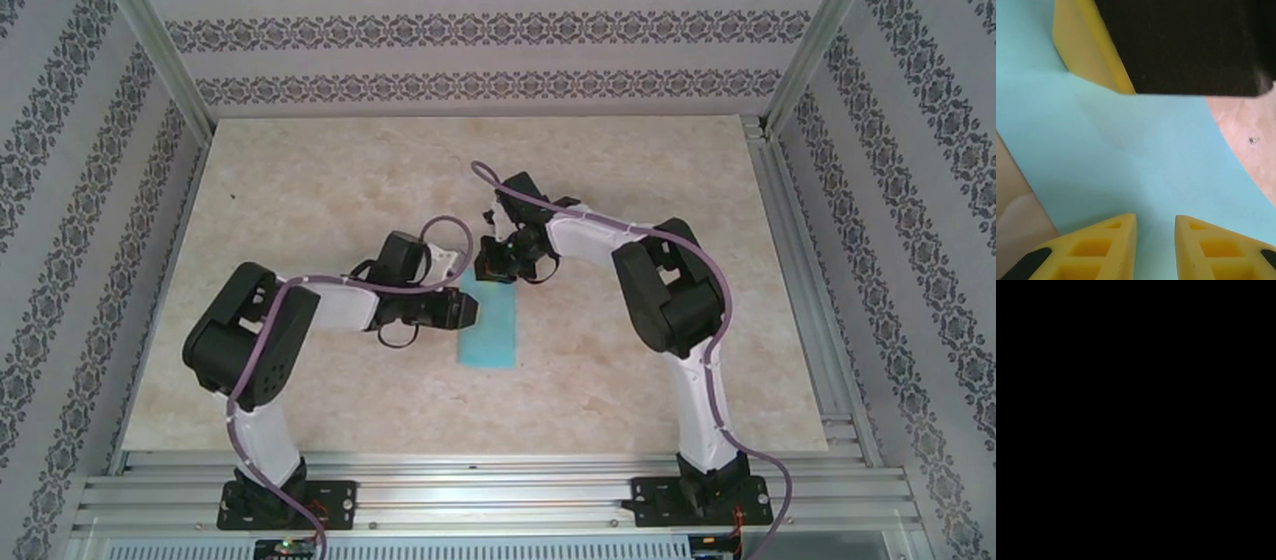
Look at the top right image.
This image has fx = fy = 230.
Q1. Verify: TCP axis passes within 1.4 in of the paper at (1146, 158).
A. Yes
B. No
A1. A

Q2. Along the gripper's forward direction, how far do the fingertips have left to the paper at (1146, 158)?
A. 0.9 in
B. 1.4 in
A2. A

